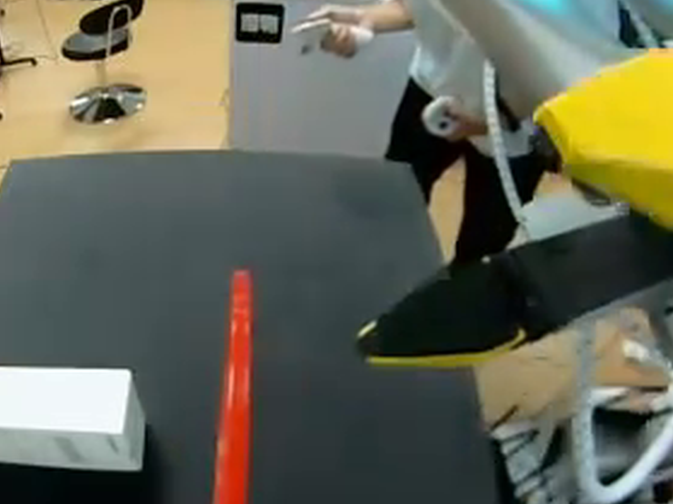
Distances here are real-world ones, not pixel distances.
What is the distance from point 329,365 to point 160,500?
247 millimetres

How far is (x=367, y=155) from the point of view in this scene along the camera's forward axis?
79.53 inches

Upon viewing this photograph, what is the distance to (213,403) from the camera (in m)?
0.525

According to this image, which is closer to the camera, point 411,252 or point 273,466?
point 273,466

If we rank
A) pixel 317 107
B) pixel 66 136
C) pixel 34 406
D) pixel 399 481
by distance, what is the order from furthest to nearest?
1. pixel 66 136
2. pixel 317 107
3. pixel 399 481
4. pixel 34 406

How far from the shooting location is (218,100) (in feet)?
7.690

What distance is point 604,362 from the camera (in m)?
1.690

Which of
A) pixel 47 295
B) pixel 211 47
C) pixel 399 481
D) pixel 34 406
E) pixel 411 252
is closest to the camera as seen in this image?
pixel 34 406

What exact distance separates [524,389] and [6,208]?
1501mm

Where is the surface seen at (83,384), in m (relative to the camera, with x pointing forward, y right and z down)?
(0.399, -0.222, 0.112)

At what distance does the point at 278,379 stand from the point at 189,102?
80.34 inches

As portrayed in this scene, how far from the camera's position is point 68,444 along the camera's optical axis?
1.283 feet

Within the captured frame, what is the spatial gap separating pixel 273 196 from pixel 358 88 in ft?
3.834

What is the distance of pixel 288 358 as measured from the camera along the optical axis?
0.583 m

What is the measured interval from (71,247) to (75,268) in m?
0.043

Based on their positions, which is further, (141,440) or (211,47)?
(211,47)

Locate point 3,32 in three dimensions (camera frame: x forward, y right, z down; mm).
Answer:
(2818, -2160, -1714)

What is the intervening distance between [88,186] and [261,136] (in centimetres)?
125.2

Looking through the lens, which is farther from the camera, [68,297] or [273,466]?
[68,297]

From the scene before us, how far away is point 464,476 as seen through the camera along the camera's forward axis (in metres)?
0.525

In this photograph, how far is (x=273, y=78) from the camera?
5.775ft

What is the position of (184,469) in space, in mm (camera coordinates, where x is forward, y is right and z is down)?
(468, -152, 219)

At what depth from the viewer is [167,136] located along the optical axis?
2100mm
